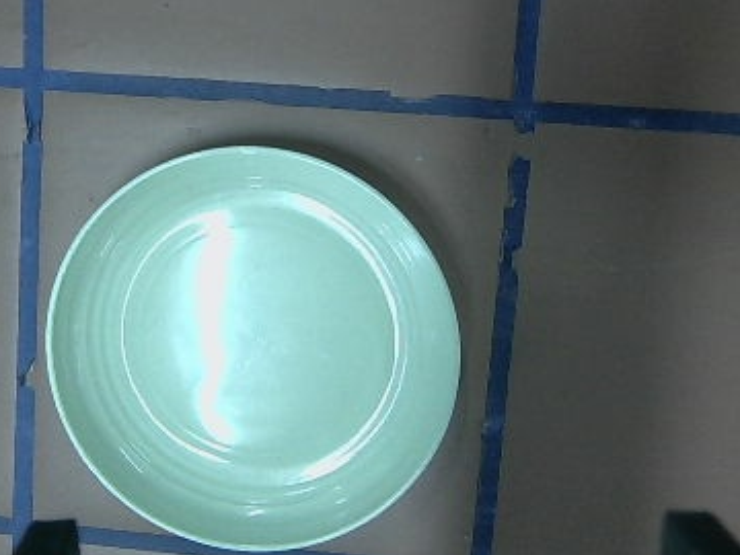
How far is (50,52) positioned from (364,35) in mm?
157

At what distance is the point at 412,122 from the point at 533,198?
2.74 inches

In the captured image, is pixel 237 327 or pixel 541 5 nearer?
pixel 541 5

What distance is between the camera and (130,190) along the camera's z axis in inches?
17.95

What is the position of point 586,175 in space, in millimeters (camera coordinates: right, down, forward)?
(104, -50, 466)

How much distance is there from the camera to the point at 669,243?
18.63 inches

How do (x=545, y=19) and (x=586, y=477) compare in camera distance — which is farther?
(x=586, y=477)

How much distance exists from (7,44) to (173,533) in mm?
270

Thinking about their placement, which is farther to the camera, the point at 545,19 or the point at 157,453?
the point at 157,453

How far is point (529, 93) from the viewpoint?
0.457 meters

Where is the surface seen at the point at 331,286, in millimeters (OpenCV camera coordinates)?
(-19, 4, 476)

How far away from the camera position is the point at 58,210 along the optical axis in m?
0.475

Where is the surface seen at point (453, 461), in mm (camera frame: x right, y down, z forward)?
(42, 93, 502)

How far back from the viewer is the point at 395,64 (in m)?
0.455

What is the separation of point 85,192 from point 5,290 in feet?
0.226

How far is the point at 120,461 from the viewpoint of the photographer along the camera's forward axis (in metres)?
0.488

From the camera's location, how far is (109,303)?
47.5cm

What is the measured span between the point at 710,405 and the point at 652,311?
56 millimetres

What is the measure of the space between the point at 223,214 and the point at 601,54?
19.8cm

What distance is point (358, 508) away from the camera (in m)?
0.492

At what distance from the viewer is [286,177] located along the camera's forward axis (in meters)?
0.461
